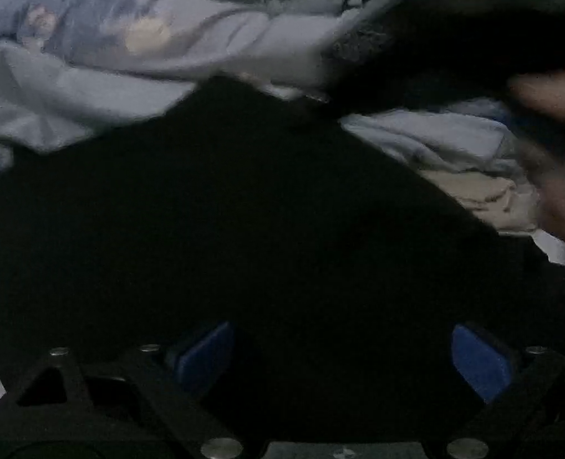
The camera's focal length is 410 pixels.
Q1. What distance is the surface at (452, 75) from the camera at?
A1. 4.7 in

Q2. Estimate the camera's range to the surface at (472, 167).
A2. 20.5 in

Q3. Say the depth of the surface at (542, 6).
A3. 3.2 in

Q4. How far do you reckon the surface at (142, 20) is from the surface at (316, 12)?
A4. 13.6 in

